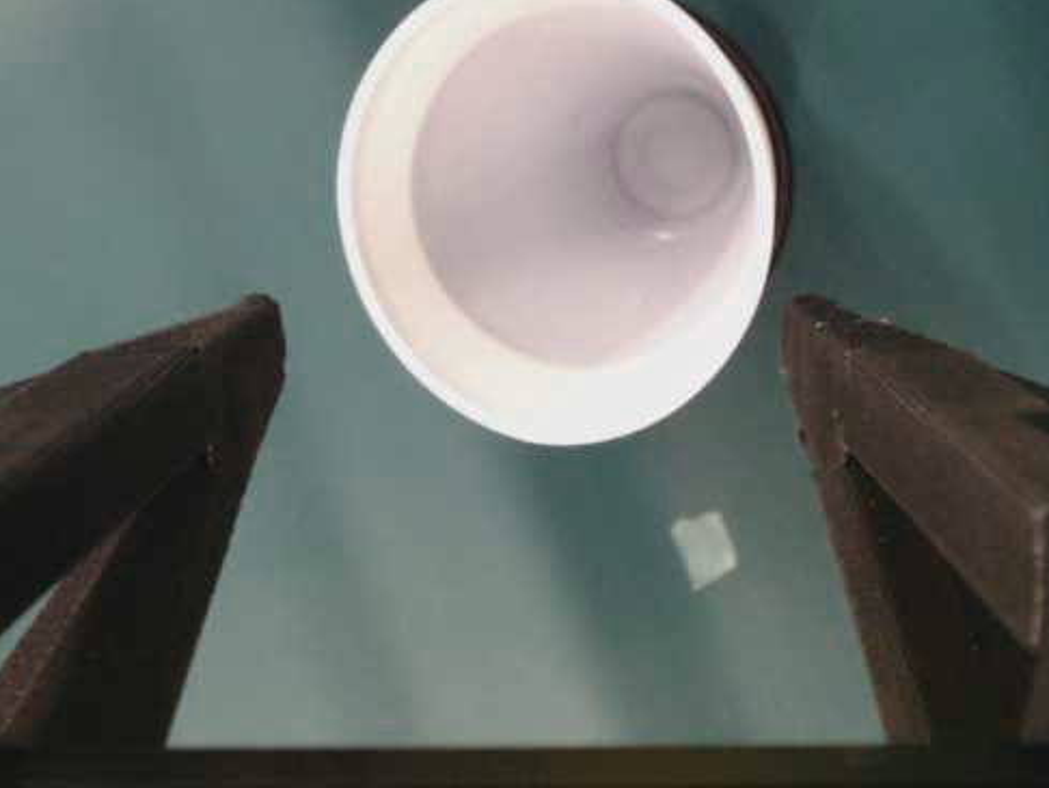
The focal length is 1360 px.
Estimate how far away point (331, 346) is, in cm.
33.2
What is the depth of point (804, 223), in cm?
31.5
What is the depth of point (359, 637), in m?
0.345
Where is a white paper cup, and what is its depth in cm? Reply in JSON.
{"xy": [557, 160], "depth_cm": 29.3}
